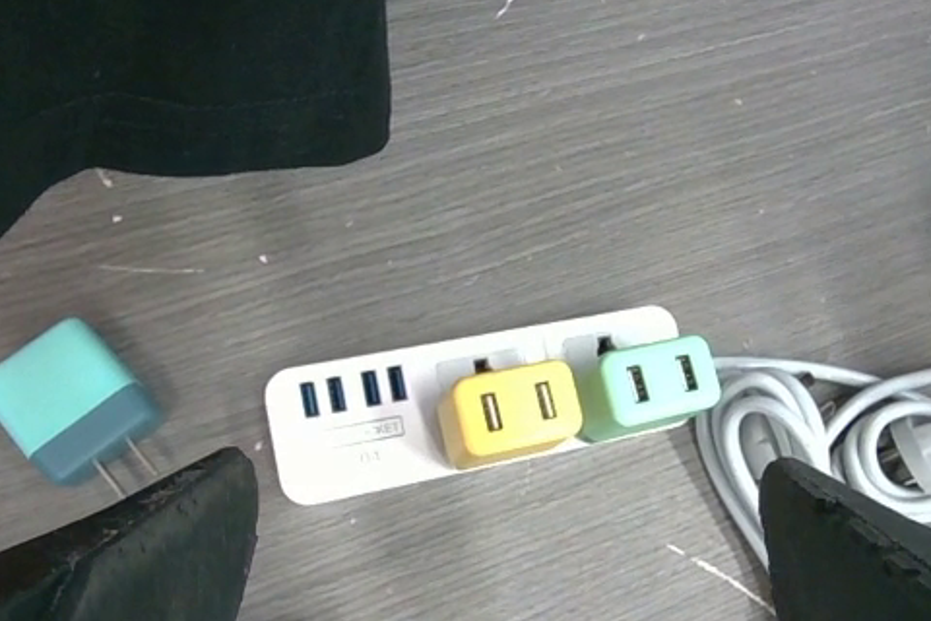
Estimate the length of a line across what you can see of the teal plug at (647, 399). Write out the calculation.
True size ≈ 2.7 cm
Edges: (636, 348), (654, 428)
Size in pixels = sqrt((654 - 636)^2 + (428 - 348)^2) = 82 px
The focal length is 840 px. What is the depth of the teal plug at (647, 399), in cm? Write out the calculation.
Depth = focal length * true size / size in pixels = 840 * 2.7 / 82 = 27.7 cm
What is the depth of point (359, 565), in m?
0.32
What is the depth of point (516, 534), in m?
0.34
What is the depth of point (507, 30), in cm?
36.5
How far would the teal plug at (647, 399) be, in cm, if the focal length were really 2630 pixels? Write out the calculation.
Depth = focal length * true size / size in pixels = 2630 * 2.7 / 82 = 86.6 cm
